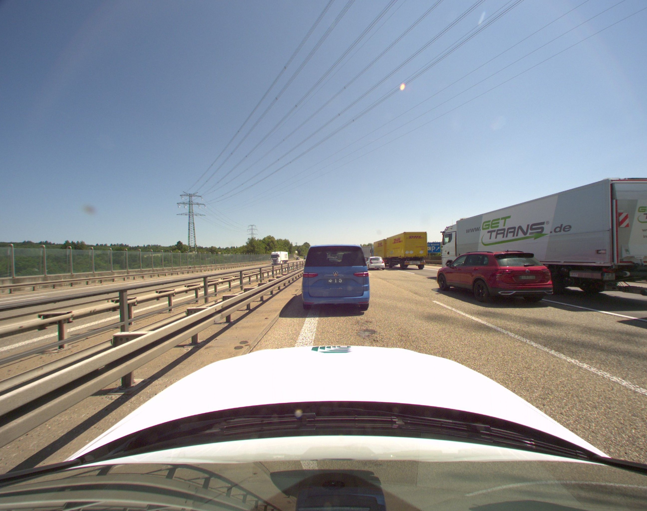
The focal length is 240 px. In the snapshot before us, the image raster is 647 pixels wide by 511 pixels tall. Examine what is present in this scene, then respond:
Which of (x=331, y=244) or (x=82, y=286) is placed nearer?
(x=331, y=244)

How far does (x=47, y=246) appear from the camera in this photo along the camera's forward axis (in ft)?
66.8

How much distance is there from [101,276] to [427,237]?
34.3 m

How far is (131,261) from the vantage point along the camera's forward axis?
28950 mm

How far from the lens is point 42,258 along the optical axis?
20.3 metres

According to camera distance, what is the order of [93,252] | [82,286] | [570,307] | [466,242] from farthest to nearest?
[93,252]
[82,286]
[466,242]
[570,307]

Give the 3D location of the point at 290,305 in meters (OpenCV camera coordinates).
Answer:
(-1.18, 1.58, 7.61)

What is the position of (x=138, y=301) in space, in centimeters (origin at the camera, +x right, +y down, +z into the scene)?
(-430, 105, 550)

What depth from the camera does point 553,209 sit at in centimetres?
866

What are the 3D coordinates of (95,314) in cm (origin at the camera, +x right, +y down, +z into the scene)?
(-476, 122, 495)

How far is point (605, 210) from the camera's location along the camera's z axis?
23.1 feet

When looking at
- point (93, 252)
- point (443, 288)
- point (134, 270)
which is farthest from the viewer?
point (134, 270)

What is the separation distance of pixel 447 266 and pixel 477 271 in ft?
6.80

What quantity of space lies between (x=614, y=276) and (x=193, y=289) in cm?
1300

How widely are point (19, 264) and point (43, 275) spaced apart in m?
1.91

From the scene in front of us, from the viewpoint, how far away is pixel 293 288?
1106 cm

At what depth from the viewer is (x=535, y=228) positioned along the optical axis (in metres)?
9.48

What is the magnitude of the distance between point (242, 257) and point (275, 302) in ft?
204

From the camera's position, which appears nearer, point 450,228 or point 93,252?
point 450,228

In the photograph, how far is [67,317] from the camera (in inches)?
158

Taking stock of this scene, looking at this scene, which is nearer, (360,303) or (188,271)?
(360,303)

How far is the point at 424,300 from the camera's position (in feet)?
26.3

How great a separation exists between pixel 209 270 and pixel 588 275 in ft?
166
